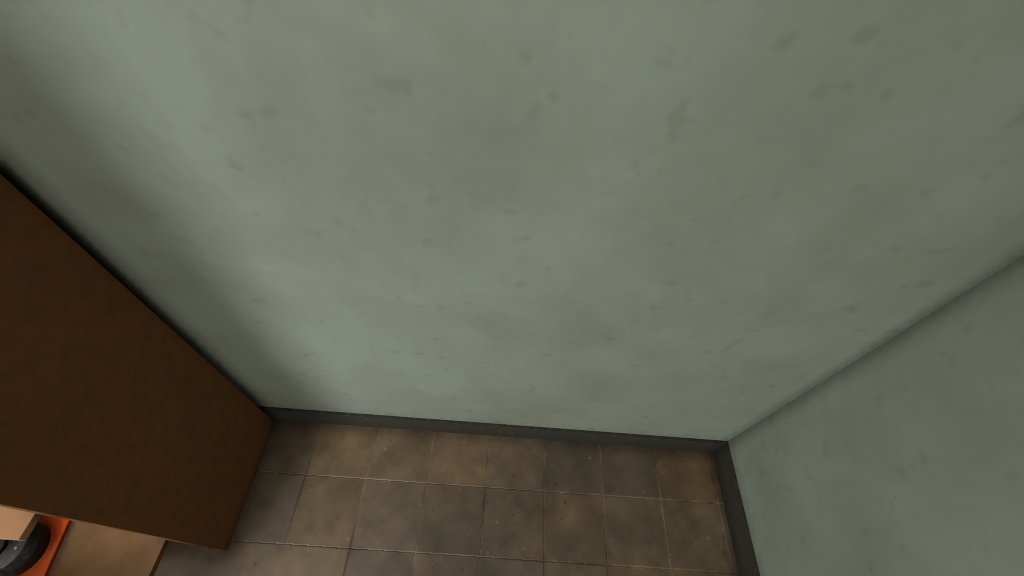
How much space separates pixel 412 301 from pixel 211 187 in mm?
371

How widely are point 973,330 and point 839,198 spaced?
0.40 metres

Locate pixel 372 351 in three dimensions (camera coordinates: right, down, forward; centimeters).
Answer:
(-33.4, 15.2, 103.6)

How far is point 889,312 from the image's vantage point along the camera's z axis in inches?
31.59

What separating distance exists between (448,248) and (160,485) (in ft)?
2.87

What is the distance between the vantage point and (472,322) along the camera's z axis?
35.64 inches

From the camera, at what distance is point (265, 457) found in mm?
1389

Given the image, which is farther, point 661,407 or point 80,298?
point 661,407

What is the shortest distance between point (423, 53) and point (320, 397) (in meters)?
1.12

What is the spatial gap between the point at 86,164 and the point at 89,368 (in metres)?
0.38

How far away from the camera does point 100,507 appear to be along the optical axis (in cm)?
81.1

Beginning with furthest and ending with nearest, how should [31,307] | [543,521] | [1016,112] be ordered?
[543,521] → [31,307] → [1016,112]

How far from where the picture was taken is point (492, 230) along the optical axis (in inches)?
26.72

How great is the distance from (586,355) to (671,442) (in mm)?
676

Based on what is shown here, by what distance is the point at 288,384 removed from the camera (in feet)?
4.03

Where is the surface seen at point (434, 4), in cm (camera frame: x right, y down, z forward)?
(-7.6, -27.9, 42.5)

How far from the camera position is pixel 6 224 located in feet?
2.03

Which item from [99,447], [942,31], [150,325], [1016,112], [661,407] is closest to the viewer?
[942,31]

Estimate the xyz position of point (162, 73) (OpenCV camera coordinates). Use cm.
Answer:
(-40.1, -24.6, 49.6)

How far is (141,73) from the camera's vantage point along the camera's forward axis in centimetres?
49.8

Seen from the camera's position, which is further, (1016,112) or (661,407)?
(661,407)

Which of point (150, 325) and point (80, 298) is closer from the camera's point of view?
point (80, 298)

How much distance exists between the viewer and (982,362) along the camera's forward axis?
707 millimetres
